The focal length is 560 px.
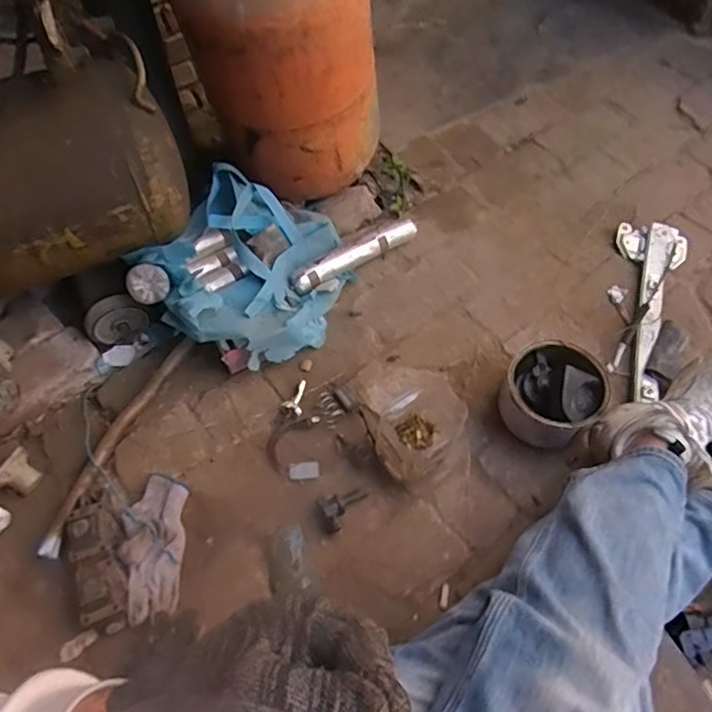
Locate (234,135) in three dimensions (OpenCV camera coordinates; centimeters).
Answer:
(-22.7, -41.1, 103.8)

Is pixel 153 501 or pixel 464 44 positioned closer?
pixel 153 501

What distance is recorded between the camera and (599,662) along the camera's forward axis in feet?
1.507

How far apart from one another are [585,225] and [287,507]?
2.559ft

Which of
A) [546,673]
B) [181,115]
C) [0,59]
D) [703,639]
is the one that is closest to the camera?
[546,673]

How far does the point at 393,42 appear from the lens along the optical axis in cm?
136.5

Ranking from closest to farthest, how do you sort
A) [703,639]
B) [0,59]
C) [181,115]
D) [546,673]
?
1. [546,673]
2. [703,639]
3. [0,59]
4. [181,115]

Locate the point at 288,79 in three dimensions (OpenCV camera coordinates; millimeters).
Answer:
(-102, -421, 849)

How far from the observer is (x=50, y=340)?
3.299ft

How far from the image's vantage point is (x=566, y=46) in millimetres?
1375

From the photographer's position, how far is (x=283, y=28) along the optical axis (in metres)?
0.788

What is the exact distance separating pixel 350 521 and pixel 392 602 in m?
0.126

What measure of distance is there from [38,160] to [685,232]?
112.0 centimetres

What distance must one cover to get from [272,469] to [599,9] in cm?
140.7

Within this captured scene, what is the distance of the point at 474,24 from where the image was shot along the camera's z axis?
1.386 metres

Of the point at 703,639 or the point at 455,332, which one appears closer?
the point at 703,639

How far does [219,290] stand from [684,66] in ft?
3.947

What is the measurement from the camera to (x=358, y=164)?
1.079 m

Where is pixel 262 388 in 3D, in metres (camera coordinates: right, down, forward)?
(-0.161, 0.056, 0.958)

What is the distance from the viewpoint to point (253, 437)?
0.914 m

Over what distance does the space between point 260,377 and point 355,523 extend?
0.298 metres

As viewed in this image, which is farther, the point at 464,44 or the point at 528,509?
the point at 464,44

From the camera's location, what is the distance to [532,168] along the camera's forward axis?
3.956ft
